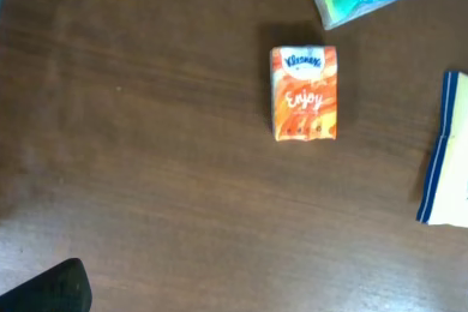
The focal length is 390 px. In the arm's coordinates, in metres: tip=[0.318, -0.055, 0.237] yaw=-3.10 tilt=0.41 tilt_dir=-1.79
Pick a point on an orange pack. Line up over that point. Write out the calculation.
Orange pack: at (304, 66)
Where the gripper would land: (250, 163)
Gap right in the image ≈ 0.041 m
Gap up in the image ≈ 0.080 m
Image right, in the arm's axes = (cos(yaw), sin(yaw)) = (cos(-3.10), sin(-3.10)) = (-0.999, -0.042)
Image up, in the arm's axes = (-sin(yaw), cos(yaw)) = (0.042, -0.999)
Move = gap right × image right + gap up × image up = 0.041 × (-0.999, -0.042) + 0.080 × (0.042, -0.999) = (-0.038, -0.082) m
Target = tip + move = (0.318, -0.055) + (-0.038, -0.082) = (0.280, -0.137) m
Length of the move = √((-0.038)² + (-0.082)²) = 0.090 m
Lined up already (within 0.02 m)? 0.090 ≥ 0.02, so no
